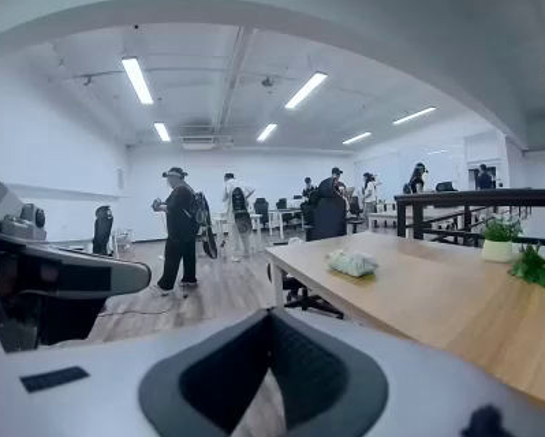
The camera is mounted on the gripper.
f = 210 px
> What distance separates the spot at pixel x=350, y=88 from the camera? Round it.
The distance between the lens and the spot at pixel x=350, y=88 is 412 cm.
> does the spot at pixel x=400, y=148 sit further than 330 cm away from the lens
yes
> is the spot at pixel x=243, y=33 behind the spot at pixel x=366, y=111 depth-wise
no
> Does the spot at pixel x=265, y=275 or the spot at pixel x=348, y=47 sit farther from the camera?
Between the spot at pixel x=265, y=275 and the spot at pixel x=348, y=47, the more distant from the lens is the spot at pixel x=265, y=275.
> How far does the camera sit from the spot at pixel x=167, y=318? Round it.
The camera's distance to the spot at pixel x=167, y=318 comes out to 180 cm.
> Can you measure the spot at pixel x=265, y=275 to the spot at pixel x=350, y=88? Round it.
The direct distance between the spot at pixel x=265, y=275 and the spot at pixel x=350, y=88 works out to 445 cm.
